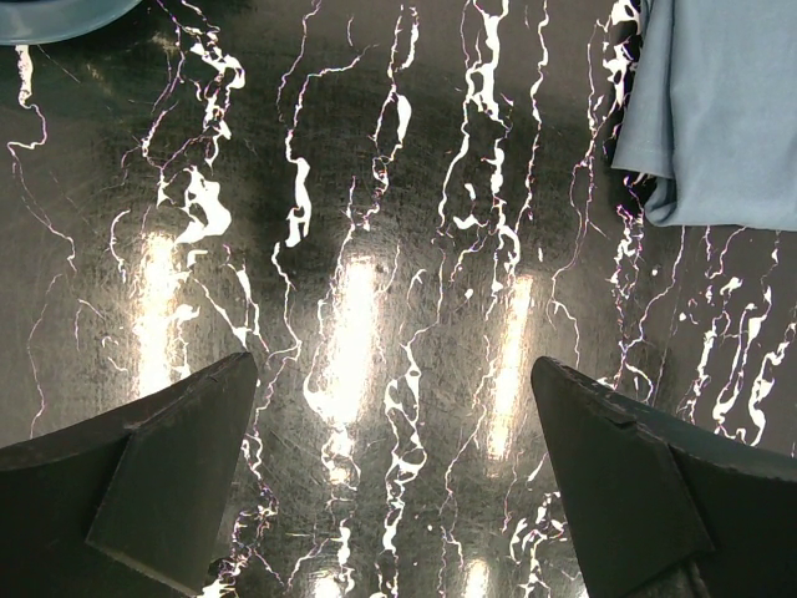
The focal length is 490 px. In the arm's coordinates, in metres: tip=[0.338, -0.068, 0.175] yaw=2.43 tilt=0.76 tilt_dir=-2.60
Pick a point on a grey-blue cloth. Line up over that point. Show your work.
Grey-blue cloth: at (710, 125)
Spot straight below the gripper: (320, 295)
Error right in the image ≈ 0.257 m
Error up in the image ≈ 0.114 m
Image right, in the arm's axes = (cos(yaw), sin(yaw)) = (cos(2.43), sin(2.43)) = (-0.757, 0.653)
Image up, in the arm's axes = (-sin(yaw), cos(yaw)) = (-0.653, -0.757)
Move = error right * image right + error up * image up = 0.257 * (-0.757, 0.653) + 0.114 * (-0.653, -0.757) = (-0.269, 0.082) m
Goal = tip + move = (0.338, -0.068) + (-0.269, 0.082) = (0.069, 0.014) m
Distance to move = sqrt((-0.269)^2 + 0.082^2) = 0.281 m
Lined up before moving (within 0.02 m)? 0.281 >= 0.02, so no
